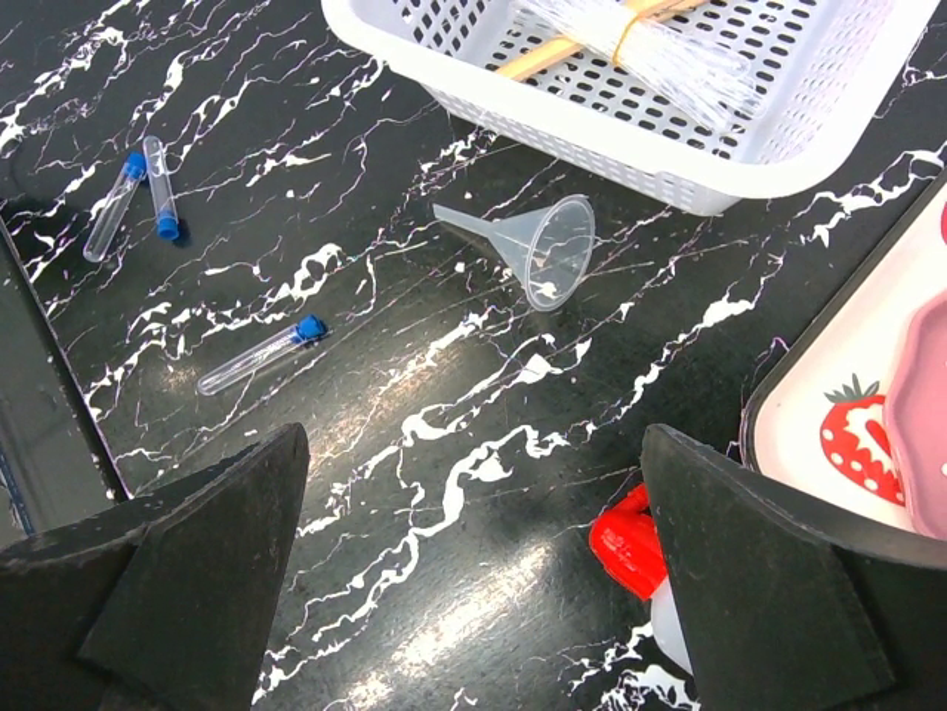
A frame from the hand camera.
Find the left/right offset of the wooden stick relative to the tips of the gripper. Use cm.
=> 4.7 centimeters right.
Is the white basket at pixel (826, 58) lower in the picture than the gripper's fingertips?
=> No.
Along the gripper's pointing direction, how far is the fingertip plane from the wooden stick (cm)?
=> Approximately 29.3 centimeters.
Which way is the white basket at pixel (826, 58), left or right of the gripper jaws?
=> The white basket? right.
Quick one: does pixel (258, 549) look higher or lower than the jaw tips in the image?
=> Pixel (258, 549) is lower in the image.
